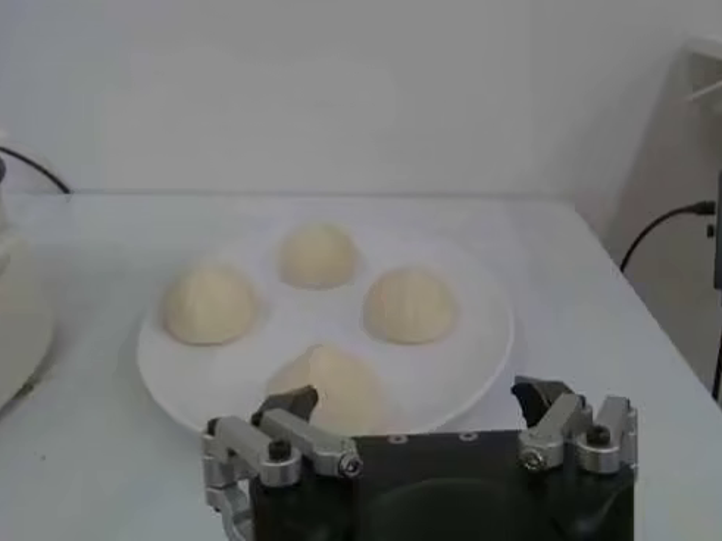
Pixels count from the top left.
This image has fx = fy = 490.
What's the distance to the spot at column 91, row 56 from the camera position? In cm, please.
63 cm
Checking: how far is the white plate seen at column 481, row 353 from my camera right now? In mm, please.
380 mm
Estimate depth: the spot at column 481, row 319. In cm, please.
41 cm
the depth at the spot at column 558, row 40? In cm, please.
57 cm
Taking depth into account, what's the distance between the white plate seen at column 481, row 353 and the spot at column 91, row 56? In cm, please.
60 cm
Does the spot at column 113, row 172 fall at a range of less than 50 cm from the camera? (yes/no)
No
